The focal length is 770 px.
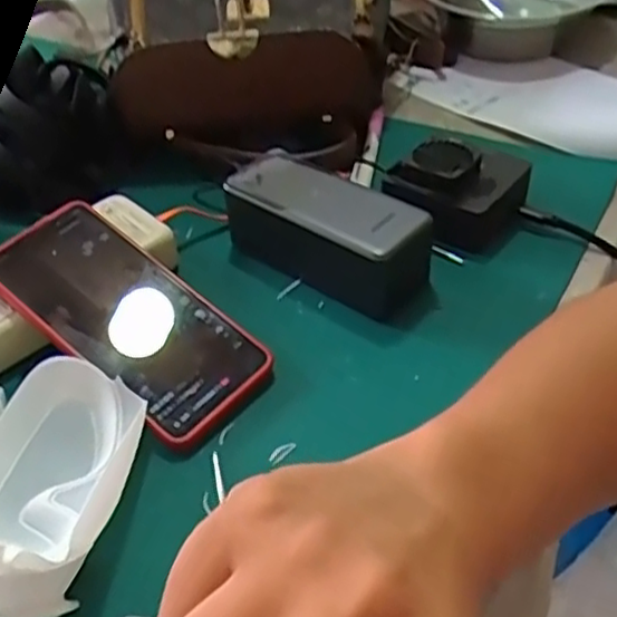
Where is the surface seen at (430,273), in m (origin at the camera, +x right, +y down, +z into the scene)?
(0.076, -0.021, 0.485)

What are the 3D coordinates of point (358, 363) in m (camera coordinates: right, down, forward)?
(0.028, 0.031, 0.436)

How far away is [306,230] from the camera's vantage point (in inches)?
17.84

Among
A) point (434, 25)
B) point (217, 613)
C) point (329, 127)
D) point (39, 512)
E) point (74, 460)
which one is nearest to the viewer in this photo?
point (217, 613)

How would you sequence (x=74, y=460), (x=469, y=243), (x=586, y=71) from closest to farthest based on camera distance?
(x=74, y=460)
(x=469, y=243)
(x=586, y=71)

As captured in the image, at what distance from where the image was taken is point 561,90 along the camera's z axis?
2.027 ft

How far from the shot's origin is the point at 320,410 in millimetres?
417

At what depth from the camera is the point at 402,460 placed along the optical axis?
0.770 feet

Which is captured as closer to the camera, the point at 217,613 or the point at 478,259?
the point at 217,613

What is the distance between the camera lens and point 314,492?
0.191 m

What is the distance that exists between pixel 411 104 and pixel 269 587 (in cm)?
54.4

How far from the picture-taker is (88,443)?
39.4cm

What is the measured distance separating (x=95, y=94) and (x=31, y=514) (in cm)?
32.2

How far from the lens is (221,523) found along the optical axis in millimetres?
185

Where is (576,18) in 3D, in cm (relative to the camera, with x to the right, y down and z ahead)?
(22.0, -23.8, 64.7)

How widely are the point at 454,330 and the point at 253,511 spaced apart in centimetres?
28.6

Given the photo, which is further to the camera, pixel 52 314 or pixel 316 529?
pixel 52 314

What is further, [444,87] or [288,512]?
[444,87]

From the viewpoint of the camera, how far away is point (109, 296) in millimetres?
436

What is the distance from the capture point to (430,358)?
0.433m

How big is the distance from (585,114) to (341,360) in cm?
30.0

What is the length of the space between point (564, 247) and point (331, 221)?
0.516 ft

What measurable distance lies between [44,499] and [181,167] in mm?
296
